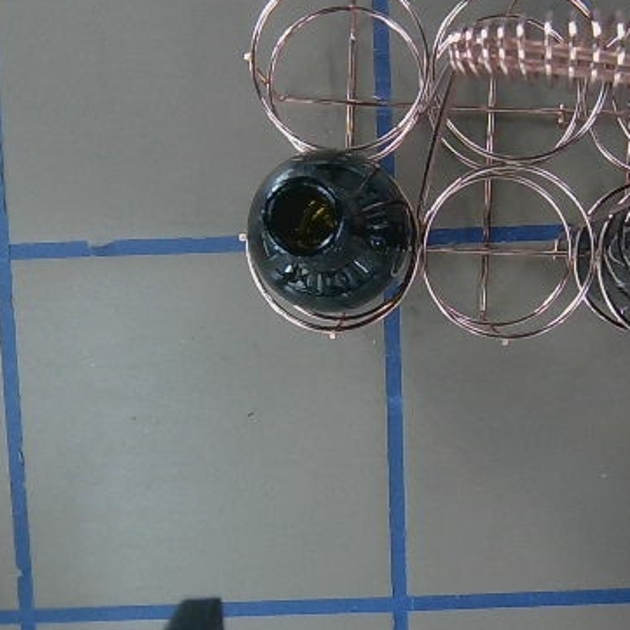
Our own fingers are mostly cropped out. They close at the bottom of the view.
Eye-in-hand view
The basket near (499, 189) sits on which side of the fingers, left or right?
right
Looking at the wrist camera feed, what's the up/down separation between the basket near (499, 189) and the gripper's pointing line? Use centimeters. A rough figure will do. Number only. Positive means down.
-10
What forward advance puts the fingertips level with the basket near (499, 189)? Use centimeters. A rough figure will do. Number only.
36
